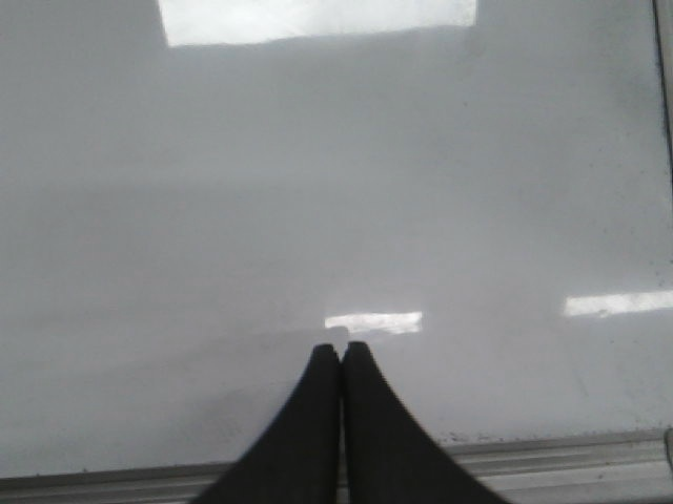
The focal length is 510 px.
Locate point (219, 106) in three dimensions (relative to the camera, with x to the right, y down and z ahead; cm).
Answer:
(-3.6, -3.9, 15.1)

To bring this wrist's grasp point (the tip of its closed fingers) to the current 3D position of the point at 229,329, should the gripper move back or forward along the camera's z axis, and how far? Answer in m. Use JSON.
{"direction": "forward", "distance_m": 0.031}

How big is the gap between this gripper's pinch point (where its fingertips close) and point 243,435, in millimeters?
48

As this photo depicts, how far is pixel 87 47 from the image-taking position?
0.15 metres

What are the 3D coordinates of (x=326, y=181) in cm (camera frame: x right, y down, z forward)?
(-0.4, -1.8, 15.3)

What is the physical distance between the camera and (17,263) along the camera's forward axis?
0.14 meters

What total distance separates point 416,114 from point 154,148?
78 millimetres

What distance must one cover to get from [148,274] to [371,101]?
83mm

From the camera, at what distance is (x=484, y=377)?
15.8 cm

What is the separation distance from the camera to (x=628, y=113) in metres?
0.16

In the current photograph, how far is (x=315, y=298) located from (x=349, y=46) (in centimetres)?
7.7

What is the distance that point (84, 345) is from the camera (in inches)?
5.68

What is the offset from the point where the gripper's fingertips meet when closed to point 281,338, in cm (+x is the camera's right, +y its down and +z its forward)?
(-1.8, -0.3, 3.2)

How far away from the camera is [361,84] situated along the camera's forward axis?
0.511ft

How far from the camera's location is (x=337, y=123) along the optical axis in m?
0.15

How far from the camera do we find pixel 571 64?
0.534ft

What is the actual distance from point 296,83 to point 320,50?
0.01 m

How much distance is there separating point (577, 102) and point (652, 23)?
3.6 centimetres

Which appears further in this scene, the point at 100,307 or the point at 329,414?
the point at 100,307

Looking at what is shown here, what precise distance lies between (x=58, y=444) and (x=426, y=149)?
0.13 m

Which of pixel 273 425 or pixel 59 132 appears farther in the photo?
pixel 59 132

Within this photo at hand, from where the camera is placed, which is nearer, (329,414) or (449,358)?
(329,414)

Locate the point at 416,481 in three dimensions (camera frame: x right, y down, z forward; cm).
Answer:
(1.0, 3.0, 6.5)

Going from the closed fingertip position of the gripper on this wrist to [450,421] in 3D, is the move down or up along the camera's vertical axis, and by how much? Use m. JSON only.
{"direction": "down", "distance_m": 0.023}

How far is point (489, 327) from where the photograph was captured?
0.16 metres
